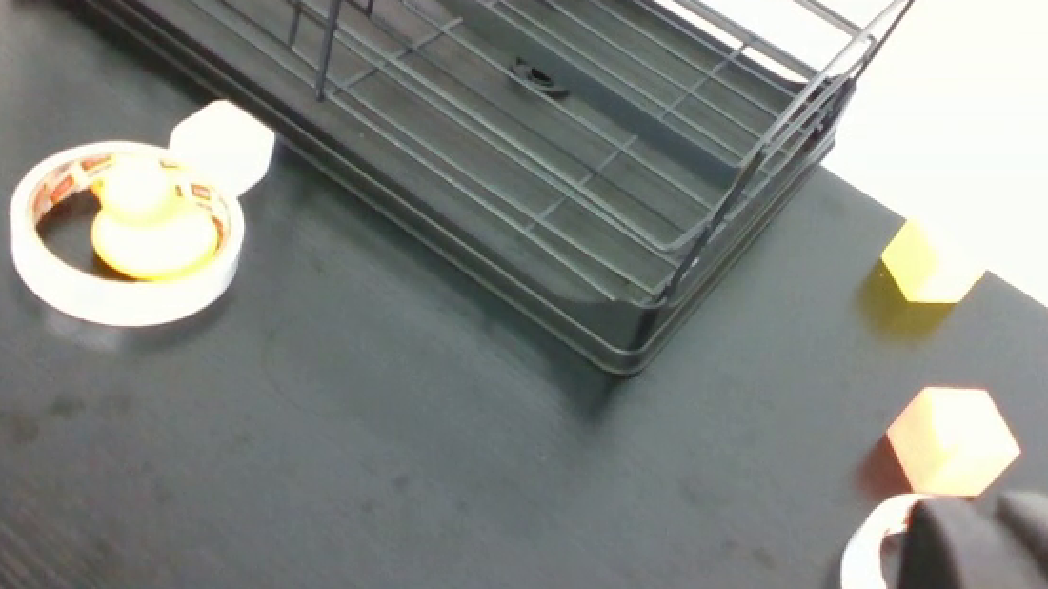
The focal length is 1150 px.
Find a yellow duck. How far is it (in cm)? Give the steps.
Location: (153, 235)
Endpoints: (99, 179), (192, 272)
Size in the image = √((192 − 99)² + (272 − 179)²) = 132 px
Real size ≈ 5.5 cm
Depth = focal length × real size / size in the image = 1150 × 5.5 / 132 = 47.9 cm
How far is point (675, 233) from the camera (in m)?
0.64
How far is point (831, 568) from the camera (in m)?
0.52
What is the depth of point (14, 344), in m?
0.47
